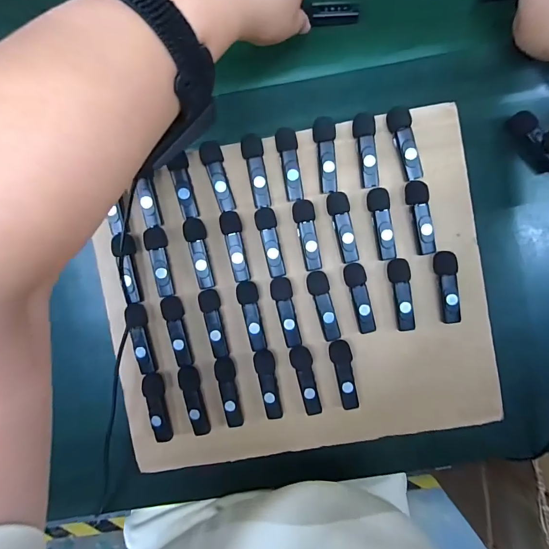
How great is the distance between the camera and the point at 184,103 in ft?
0.64

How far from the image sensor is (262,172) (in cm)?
30.5

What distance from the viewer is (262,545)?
0.25 metres

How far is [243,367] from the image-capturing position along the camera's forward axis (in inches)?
13.09

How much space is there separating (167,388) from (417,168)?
30.9cm

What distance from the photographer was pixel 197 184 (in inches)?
12.74

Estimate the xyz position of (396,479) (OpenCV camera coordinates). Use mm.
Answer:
(152, 256, 434)

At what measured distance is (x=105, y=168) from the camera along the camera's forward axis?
157mm

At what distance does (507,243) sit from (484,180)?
6.9cm

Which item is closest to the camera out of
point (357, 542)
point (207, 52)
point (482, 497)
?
point (207, 52)

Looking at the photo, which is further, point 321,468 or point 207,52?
point 321,468

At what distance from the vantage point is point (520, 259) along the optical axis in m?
0.35

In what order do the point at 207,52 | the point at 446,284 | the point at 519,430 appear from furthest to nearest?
the point at 519,430 > the point at 446,284 > the point at 207,52

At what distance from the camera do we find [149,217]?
12.38 inches

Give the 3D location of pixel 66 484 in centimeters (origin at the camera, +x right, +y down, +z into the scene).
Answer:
(-19.3, 19.4, 31.9)

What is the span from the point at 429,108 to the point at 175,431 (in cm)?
38.7

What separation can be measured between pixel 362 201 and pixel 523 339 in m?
0.21

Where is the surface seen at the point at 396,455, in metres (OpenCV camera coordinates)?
(0.131, 0.194, 0.372)

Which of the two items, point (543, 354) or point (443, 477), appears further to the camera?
point (443, 477)

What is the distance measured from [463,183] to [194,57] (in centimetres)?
25.3

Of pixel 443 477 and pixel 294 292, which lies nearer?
pixel 294 292

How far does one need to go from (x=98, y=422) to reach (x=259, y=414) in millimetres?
160

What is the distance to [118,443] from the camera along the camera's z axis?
0.35 metres
